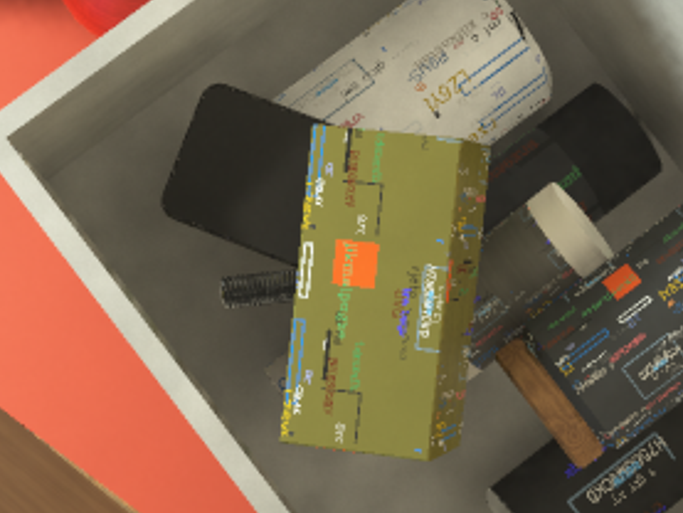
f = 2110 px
The box at (385, 292) has a depth from the camera of 0.907 m.
The estimated distance from the can at (610, 492) to pixel (156, 353) is 0.280 m.
The distance separating pixel (570, 85) and pixel (200, 129) is roughly 0.218 m.
The can at (610, 492) appears at a camera distance of 1.075 m.
Out of pixel (252, 383) and pixel (634, 403), the one further from the camera is pixel (252, 383).
